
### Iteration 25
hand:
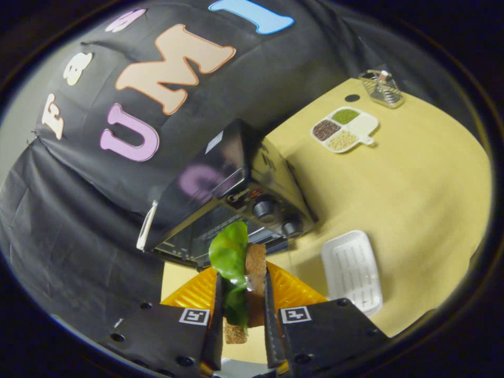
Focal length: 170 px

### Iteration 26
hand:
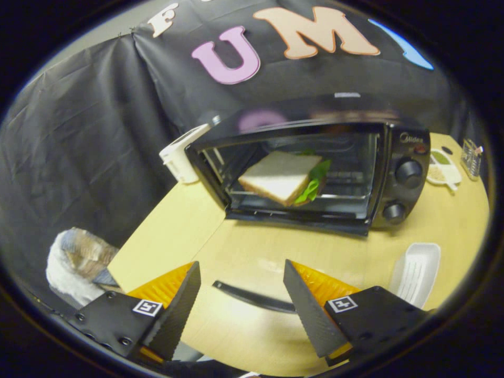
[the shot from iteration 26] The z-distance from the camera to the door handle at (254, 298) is 215 mm.
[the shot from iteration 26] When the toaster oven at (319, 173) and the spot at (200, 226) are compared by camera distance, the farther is the spot at (200, 226).
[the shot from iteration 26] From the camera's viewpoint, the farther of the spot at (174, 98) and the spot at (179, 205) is the spot at (174, 98).
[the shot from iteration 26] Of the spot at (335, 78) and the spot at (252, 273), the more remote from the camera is the spot at (335, 78).
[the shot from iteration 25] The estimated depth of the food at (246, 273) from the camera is 105 mm.
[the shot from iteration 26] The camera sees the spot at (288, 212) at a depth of 281 mm.
